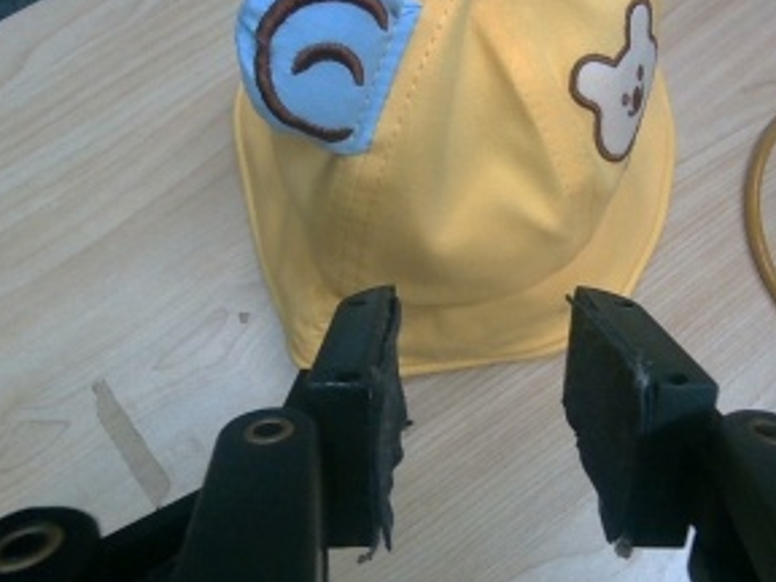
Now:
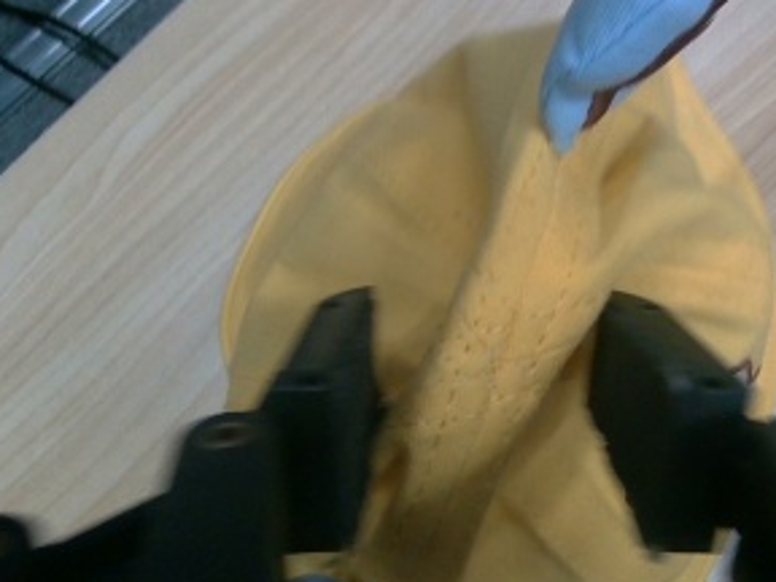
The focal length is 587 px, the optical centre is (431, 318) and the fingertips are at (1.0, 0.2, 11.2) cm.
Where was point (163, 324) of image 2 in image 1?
[176, 111]
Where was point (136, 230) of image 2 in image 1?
[165, 42]
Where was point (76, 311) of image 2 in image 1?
[98, 97]
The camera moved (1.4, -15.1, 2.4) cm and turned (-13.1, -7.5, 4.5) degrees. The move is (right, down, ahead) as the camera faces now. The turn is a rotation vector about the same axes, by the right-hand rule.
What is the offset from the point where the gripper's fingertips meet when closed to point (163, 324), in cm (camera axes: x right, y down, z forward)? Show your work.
Same point in image 1: (176, 111)
Lens distortion: small
Without the rotation = (176, 111) rotated by (13.1, 7.5, -4.5) degrees = (219, -20)
Disparity in y = -20 - 324 = -344 px
Pixels from centre = -20 - 318 = -338 px
Depth = (focal length * move down - pixels from centre * move ahead) / disparity = (587 * (-15.1) - (-338) * 2.4) / (-344) = (-8863.7 - (-811.2)) / (-344) = -8052.5 / (-344) = 23.4 cm
Right of the camera = (x - centre x) * depth / focal length = (163 - 431) * 23.4 / 587 = -10.7 cm
Down from the camera = (y - centre y) * depth / focal length = (324 - 318) * 23.4 / 587 = 0.2 cm
From the fingertips = (right, down, depth) - fingertips = (-10.7, 0.2, 23.4) - (1.0, 0.2, 11.2) = (-11.7, 0.0, 12.2) cm
If I closed now, would that point be between the fingertips? no
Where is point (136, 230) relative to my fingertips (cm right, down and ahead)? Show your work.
Same point in image 1: (165, 42)
Lens distortion: small
Without the rotation = (165, 42) rotated by (13.1, 7.5, -4.5) degrees = (195, -100)
Disparity in y = -100 - 230 = -330 px
Pixels from centre = -100 - 318 = -418 px
Depth = (focal length * move down - pixels from centre * move ahead) / disparity = (587 * (-15.1) - (-418) * 2.4) / (-330) = (-8863.7 - (-1003.2)) / (-330) = -7860.5 / (-330) = 23.8 cm
Right of the camera = (x - centre x) * depth / focal length = (136 - 431) * 23.8 / 587 = -12.0 cm
Down from the camera = (y - centre y) * depth / focal length = (230 - 318) * 23.8 / 587 = -3.6 cm
From the fingertips = (right, down, depth) - fingertips = (-12.0, -3.6, 23.8) - (1.0, 0.2, 11.2) = (-13.0, -3.8, 12.6) cm
If I closed now, would that point be between the fingertips? no
